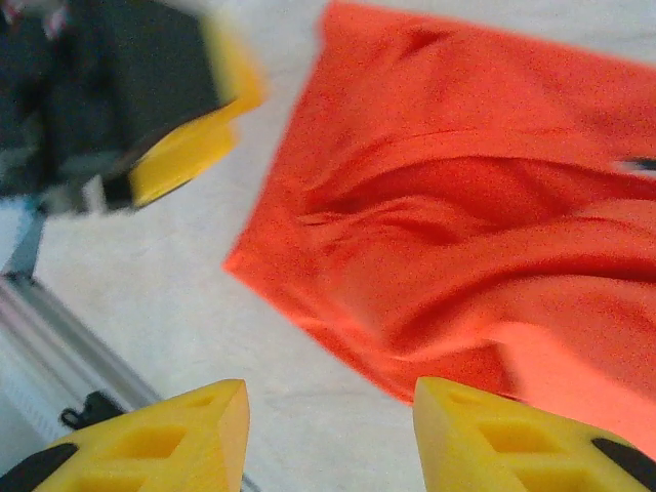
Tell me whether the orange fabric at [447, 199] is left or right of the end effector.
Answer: right
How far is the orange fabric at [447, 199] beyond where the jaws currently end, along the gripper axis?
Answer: 14 cm
